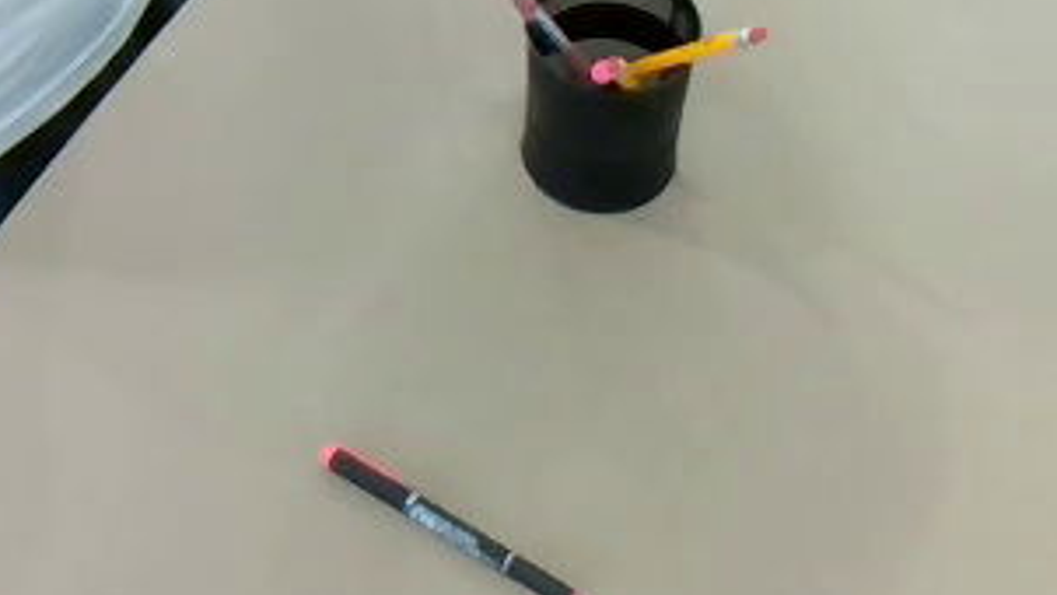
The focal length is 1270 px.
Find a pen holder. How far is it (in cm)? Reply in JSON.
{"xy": [600, 145], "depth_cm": 59.7}
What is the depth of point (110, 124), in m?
0.685
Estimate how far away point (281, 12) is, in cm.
71.2
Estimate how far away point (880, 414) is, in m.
0.590
